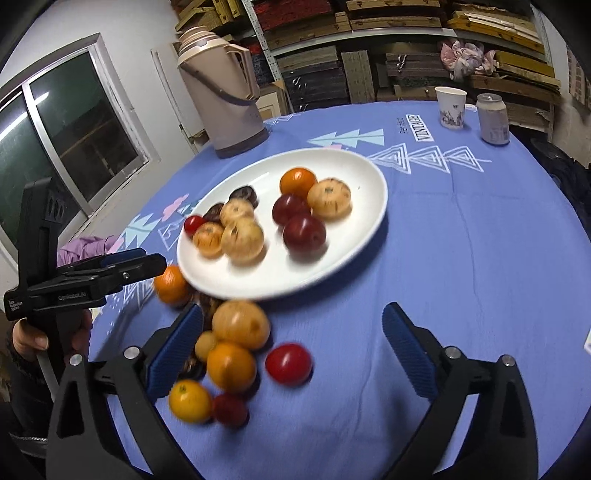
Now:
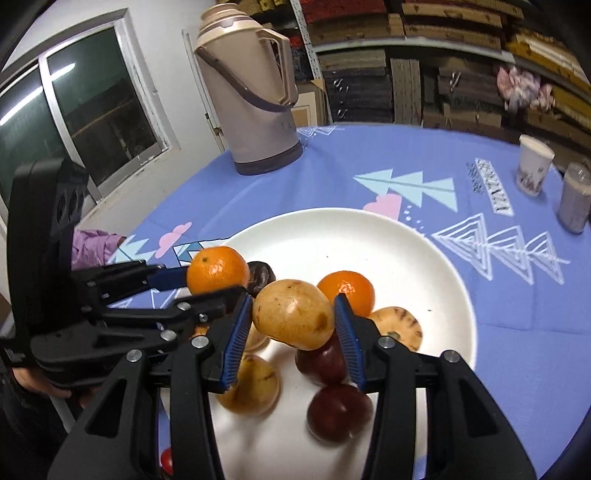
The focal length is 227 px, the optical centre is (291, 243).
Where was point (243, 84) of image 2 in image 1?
[218, 87]
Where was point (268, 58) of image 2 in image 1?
[234, 66]
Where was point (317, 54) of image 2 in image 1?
[275, 57]
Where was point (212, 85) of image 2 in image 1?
[194, 91]
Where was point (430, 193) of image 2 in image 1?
[363, 139]
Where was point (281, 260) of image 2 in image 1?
[259, 189]
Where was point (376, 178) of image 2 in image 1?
[323, 138]
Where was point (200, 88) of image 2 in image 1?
[172, 102]
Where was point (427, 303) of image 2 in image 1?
[357, 184]
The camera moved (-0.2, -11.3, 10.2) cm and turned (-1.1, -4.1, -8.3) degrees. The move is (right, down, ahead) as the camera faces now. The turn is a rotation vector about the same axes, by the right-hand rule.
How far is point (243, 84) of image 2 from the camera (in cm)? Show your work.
Same point in image 1: (218, 87)
Lens distortion: too large to triangulate
Depth ≈ 31.1 cm
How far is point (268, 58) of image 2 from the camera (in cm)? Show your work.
Same point in image 1: (234, 66)
Lens distortion: too large to triangulate
Depth ≈ 31.6 cm
